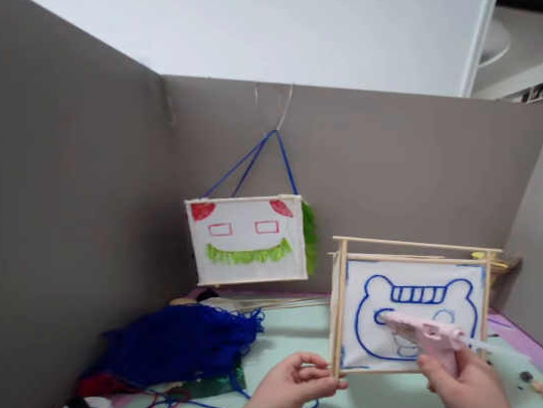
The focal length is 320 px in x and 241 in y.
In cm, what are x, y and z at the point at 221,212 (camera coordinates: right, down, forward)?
(-8.2, 2.3, 58.3)

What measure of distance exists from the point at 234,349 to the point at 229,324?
54 mm

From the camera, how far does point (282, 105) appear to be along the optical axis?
0.702 metres

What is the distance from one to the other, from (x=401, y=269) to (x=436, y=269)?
0.155 feet

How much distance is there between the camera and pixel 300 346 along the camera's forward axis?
52.8 cm

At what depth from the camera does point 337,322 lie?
0.353 metres

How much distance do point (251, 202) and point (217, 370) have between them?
1.194 ft

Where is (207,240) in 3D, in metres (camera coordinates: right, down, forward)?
(-0.108, 0.085, 0.579)

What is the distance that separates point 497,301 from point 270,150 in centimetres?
69.5

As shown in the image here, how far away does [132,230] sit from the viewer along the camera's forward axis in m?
0.695

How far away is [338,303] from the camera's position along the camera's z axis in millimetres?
362

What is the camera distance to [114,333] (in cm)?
50.3

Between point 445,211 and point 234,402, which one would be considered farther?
point 445,211

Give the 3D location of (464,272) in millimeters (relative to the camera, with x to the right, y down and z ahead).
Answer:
(248, 111, 359)

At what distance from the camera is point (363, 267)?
0.375 m

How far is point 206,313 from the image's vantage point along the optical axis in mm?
517

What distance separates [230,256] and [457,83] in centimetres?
224.5

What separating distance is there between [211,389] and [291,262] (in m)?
0.286

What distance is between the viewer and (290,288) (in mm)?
788
